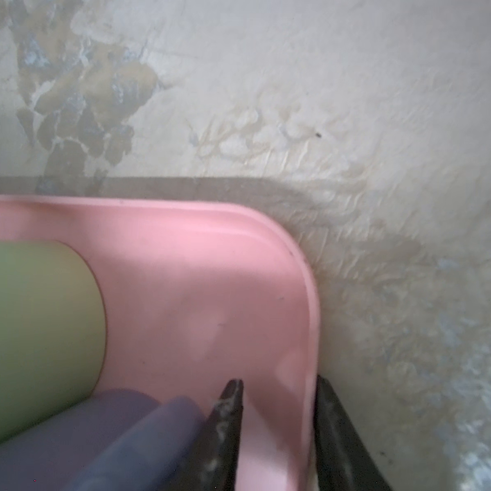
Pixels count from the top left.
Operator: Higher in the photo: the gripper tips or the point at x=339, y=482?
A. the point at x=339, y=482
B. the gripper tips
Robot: B.
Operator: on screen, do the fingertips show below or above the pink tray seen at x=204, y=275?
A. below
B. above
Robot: A.
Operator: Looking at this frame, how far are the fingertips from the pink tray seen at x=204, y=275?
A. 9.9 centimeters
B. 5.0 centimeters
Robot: B.
